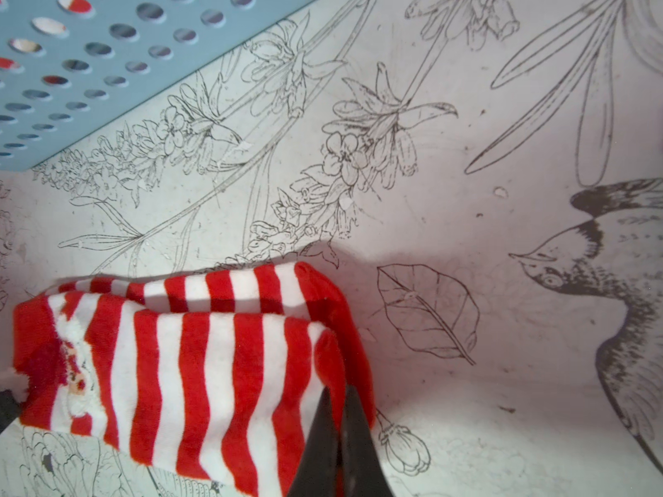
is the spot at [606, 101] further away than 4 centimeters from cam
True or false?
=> true
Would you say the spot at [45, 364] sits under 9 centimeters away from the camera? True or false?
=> false
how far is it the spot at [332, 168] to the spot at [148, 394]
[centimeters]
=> 15.1 centimeters
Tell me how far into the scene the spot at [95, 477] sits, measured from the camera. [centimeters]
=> 20.4 centimeters
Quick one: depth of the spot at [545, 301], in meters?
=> 0.100 meters
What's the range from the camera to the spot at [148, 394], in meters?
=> 0.156 meters
